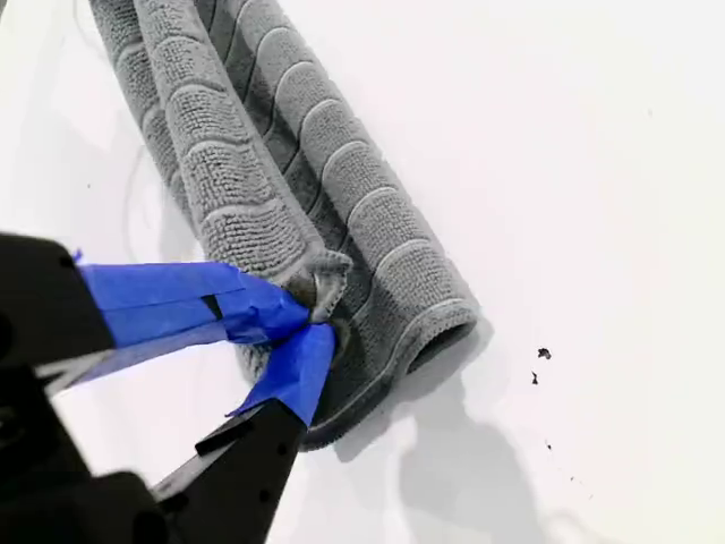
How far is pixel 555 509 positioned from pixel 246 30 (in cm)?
21.6

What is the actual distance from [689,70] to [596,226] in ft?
0.161

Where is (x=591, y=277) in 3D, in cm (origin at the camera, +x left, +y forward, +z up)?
(-6.8, 15.5, -0.2)

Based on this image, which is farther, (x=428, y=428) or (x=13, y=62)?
(x=13, y=62)

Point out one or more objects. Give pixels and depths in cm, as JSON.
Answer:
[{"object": "towel", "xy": [284, 149], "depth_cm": 20.7}]

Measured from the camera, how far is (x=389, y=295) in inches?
5.99

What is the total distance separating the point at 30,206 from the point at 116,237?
12.4cm

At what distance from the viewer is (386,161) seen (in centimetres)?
19.5

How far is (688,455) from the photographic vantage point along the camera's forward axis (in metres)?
0.140

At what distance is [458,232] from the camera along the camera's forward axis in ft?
0.594

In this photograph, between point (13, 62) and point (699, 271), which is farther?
point (13, 62)

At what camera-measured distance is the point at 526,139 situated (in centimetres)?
16.9

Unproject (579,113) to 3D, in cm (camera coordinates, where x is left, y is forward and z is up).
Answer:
(-6.6, 15.9, 4.9)

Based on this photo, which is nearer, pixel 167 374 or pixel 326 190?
pixel 326 190

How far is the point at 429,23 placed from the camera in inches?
7.57

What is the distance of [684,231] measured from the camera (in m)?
0.143

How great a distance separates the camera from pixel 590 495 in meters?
0.155

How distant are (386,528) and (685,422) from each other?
11.3cm
